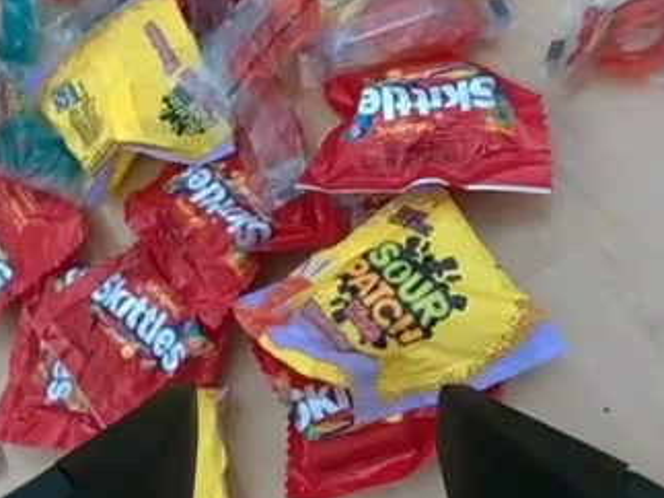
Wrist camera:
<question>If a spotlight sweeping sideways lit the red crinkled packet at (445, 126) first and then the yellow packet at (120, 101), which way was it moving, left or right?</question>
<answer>Left</answer>
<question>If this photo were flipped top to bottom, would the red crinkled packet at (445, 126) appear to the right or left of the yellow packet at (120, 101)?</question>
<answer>Right</answer>
